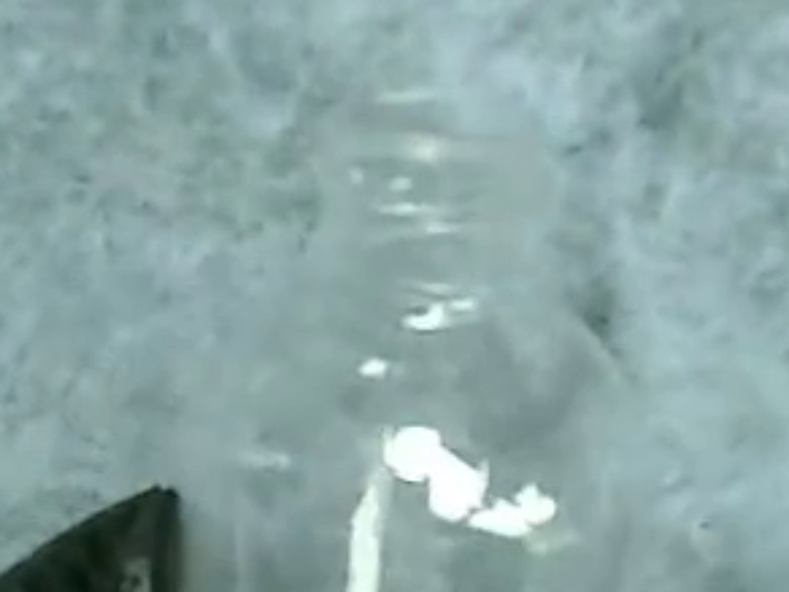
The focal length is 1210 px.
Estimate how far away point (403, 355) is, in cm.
12.3
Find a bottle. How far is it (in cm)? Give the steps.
Location: (406, 525)
Opposite edges: (190, 521), (625, 521)
Size in pixels = 625 - 190 = 435 px
Actual size: about 4.8 cm
Distance from the camera = focal length * actual size / size in pixels = 1210 * 4.8 / 435 = 13.4 cm
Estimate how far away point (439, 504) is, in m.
0.13
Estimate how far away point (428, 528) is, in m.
0.13
